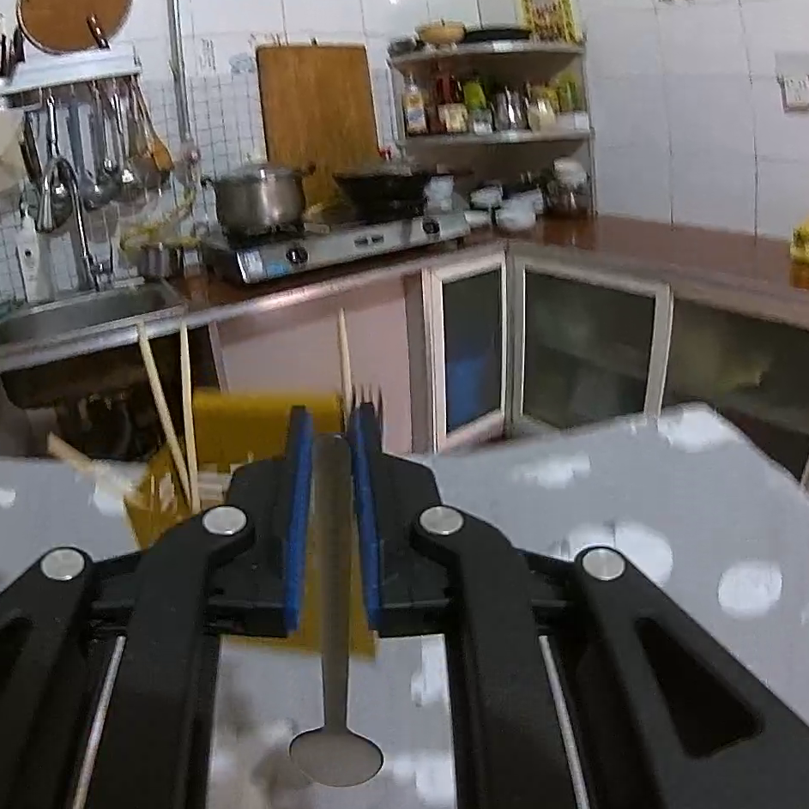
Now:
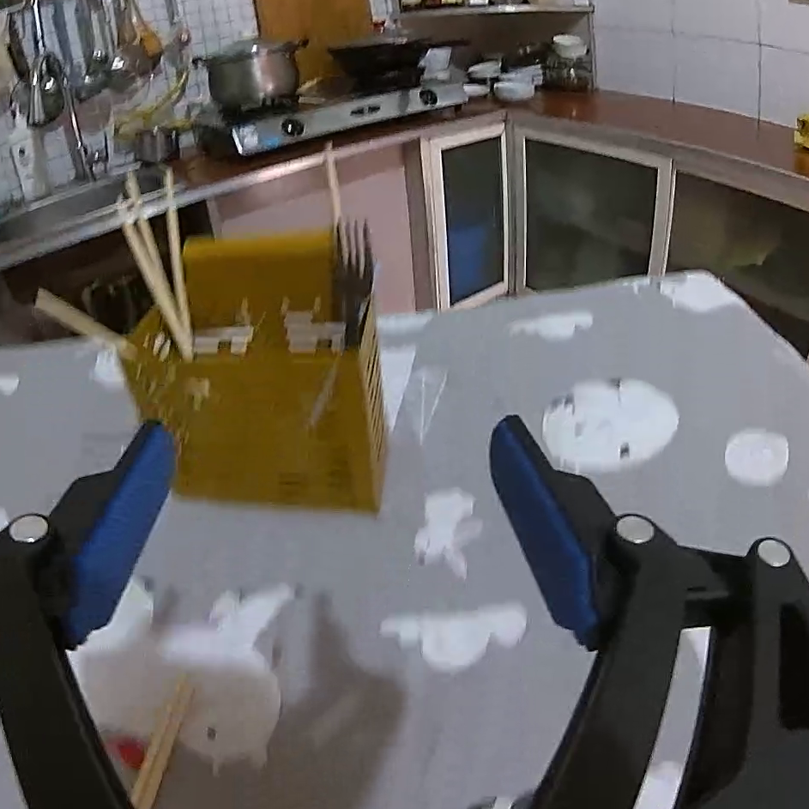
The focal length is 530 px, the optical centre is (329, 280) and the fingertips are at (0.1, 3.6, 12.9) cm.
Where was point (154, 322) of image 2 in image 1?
[161, 465]
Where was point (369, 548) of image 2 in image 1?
[365, 691]
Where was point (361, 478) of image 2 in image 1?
[358, 624]
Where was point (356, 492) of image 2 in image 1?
[352, 637]
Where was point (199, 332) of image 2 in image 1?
[205, 480]
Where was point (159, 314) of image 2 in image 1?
[167, 458]
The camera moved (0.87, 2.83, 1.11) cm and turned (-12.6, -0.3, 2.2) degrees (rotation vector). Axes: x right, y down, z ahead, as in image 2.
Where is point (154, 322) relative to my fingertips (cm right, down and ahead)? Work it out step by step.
In image 1: (161, 465)
Lens distortion: too large to triangulate
Depth ≈ 34.4 cm
Right of the camera ≈ -11.8 cm
Down from the camera ≈ 2.8 cm
Offset = (right, down, depth) − fingertips = (-11.8, 2.8, 34.4) − (0.1, 3.6, 12.9) = (-11.9, -0.8, 21.5) cm
Between the fingers? no
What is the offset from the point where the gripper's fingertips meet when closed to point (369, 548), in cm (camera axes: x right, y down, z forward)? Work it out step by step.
In image 1: (365, 691)
Lens distortion: too large to triangulate
Depth ≈ 29.8 cm
Right of the camera ≈ 2.5 cm
Down from the camera ≈ 16.6 cm
Offset = (right, down, depth) − fingertips = (2.5, 16.6, 29.8) − (0.1, 3.6, 12.9) = (2.4, 13.0, 16.9) cm
Between the fingers? no
